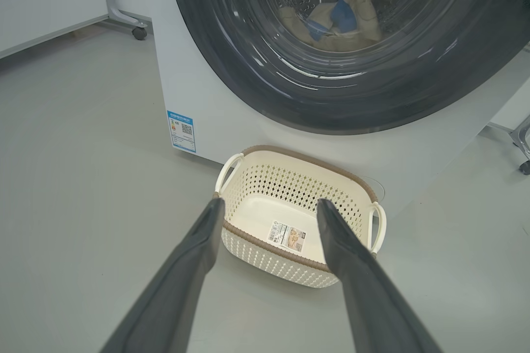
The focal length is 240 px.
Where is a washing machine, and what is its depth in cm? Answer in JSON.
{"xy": [365, 84], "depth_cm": 35.0}
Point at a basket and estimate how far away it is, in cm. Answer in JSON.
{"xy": [272, 190], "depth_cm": 56.9}
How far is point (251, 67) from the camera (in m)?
0.380
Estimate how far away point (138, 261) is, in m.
0.438
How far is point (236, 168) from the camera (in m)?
0.467
